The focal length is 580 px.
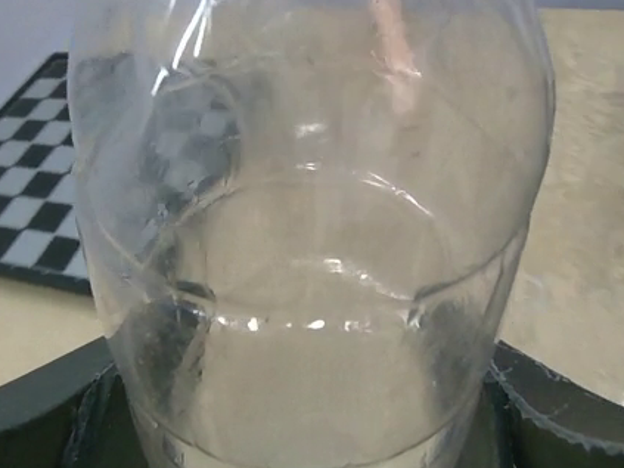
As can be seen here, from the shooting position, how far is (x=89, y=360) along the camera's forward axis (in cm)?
9.8

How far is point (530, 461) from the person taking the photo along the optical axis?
63mm

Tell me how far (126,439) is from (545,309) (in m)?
0.376

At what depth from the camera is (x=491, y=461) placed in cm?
7.8

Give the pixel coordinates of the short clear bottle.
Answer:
(306, 219)

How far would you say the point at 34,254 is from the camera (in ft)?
1.711

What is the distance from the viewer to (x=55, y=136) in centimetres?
62.4

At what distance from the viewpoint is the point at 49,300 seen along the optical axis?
0.512 m

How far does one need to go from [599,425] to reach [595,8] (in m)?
0.706

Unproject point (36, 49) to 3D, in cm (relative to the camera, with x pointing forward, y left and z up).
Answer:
(76.6, 36.4, 24.4)

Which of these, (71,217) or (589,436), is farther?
(71,217)

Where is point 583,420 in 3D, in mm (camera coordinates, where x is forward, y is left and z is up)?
(71, -34, -23)

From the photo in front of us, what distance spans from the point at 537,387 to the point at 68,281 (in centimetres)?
47.3

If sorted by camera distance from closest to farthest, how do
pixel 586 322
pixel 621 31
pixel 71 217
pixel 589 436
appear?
1. pixel 589 436
2. pixel 586 322
3. pixel 71 217
4. pixel 621 31

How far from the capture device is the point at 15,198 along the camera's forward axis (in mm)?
573

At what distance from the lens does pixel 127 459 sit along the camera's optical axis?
0.313ft

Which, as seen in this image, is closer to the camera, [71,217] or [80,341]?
[80,341]

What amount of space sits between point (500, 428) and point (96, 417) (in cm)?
5.5
